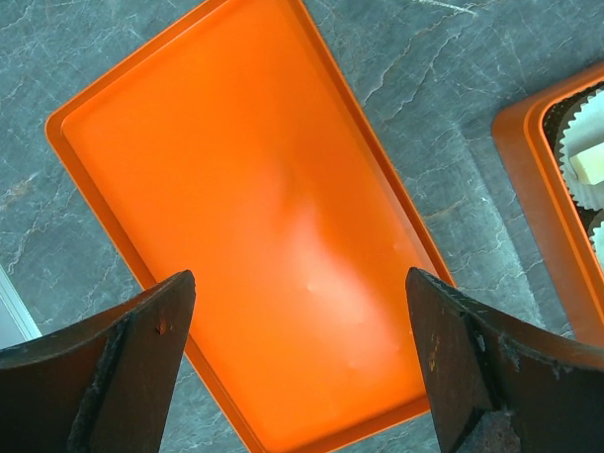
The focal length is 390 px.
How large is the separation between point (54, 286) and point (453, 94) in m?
0.335

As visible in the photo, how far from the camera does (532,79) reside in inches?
9.61

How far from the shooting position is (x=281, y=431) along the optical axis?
0.314 meters

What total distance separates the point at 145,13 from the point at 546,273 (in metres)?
0.330

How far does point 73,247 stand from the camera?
0.306m

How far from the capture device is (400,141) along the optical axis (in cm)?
26.1

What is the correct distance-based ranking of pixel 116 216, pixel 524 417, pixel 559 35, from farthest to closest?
pixel 116 216, pixel 559 35, pixel 524 417

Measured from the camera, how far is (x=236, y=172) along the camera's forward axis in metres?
0.278

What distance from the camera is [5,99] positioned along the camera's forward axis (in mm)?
289

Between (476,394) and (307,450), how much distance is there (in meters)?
0.267

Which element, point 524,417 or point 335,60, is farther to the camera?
point 335,60

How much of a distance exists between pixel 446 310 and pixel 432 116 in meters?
0.183

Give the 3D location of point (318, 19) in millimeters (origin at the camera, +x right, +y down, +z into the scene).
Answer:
(11, -136, 253)

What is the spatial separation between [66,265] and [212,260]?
0.401 feet

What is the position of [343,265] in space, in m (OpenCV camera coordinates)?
(0.030, 0.028, 0.282)

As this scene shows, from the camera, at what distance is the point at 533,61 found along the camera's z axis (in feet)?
0.795

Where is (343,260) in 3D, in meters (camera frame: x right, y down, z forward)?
(0.030, 0.025, 0.281)

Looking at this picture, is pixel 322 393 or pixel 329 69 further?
pixel 322 393

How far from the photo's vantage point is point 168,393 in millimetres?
121

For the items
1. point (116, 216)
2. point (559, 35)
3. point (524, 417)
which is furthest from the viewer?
point (116, 216)

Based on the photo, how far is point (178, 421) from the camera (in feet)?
1.066

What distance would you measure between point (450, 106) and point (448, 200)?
0.203ft

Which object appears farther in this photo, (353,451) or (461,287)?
(353,451)
